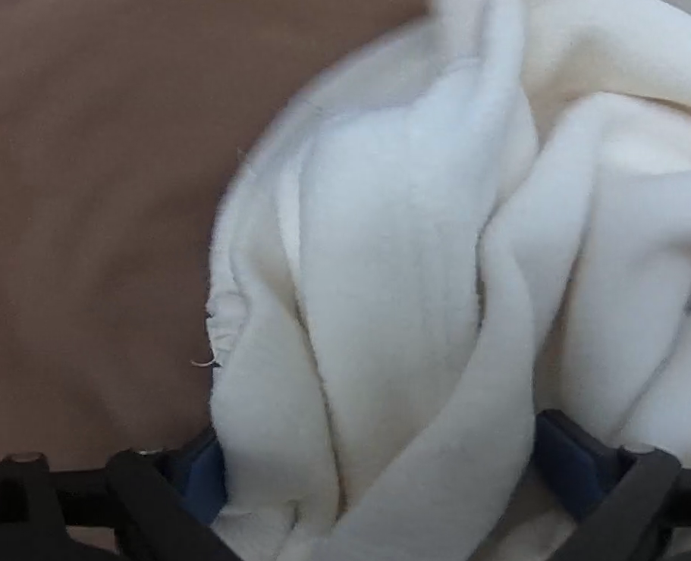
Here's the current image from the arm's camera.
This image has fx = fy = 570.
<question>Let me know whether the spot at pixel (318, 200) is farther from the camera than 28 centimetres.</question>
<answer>Nope.</answer>
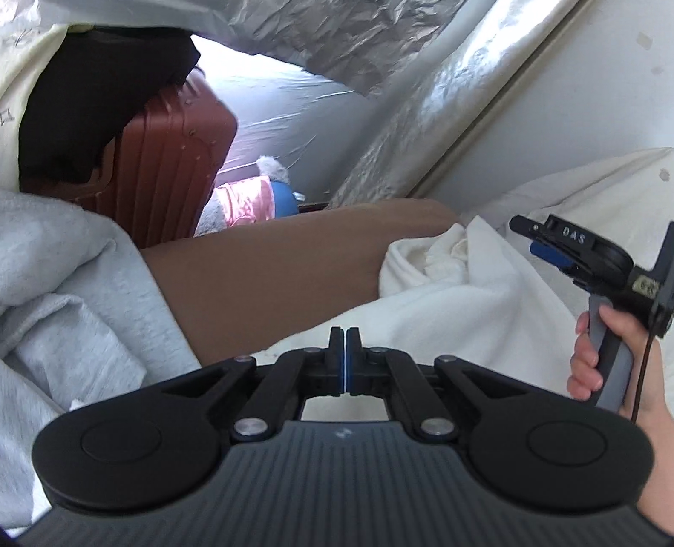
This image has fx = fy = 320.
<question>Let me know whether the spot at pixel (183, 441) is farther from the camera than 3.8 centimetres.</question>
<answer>Yep.</answer>
